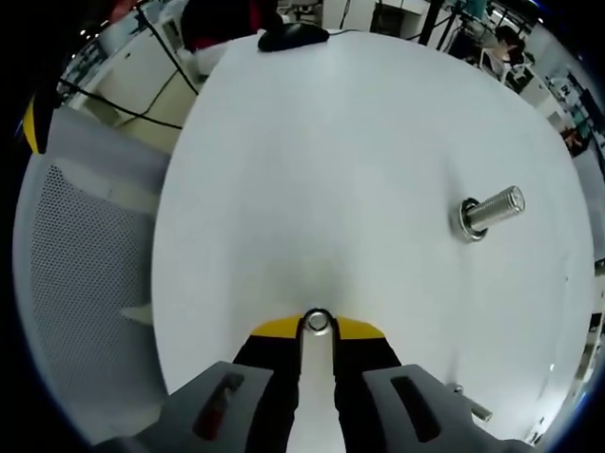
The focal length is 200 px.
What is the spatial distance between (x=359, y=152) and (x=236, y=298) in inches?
5.71

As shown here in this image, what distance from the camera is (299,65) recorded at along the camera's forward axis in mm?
192

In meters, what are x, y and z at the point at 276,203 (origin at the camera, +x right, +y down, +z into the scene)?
(-0.019, -0.016, 0.144)

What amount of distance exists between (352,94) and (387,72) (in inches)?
3.25

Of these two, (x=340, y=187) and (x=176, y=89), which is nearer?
(x=340, y=187)

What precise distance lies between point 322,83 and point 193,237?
0.653 ft

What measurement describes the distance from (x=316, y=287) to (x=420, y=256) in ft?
0.259

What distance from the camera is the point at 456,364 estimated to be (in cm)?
10.1

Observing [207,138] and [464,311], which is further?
[207,138]

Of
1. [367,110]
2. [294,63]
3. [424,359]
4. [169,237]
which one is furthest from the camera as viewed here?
[294,63]

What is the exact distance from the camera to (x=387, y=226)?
135 mm

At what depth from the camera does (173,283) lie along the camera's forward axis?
0.134 metres

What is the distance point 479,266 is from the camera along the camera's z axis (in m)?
0.120

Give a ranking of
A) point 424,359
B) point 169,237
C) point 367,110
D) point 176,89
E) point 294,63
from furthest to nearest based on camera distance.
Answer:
point 176,89, point 294,63, point 367,110, point 169,237, point 424,359

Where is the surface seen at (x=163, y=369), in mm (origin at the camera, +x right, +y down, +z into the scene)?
(-128, 128, 114)

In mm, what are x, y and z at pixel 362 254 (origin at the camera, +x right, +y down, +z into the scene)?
(41, 19, 131)

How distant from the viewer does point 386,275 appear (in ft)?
0.414

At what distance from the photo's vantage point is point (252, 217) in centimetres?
14.3

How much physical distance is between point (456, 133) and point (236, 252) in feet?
0.806

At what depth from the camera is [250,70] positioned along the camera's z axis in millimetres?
196

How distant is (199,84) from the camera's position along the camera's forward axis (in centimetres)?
78.7

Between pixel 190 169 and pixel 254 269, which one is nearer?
pixel 254 269
